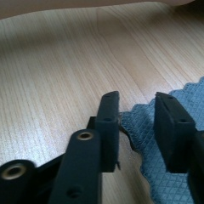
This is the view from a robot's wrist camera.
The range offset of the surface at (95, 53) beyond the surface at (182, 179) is 2.4 inches.
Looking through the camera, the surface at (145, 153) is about 3.7 inches away.
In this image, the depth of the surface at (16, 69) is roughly 5.4 inches.
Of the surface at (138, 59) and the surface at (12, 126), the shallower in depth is the surface at (12, 126).
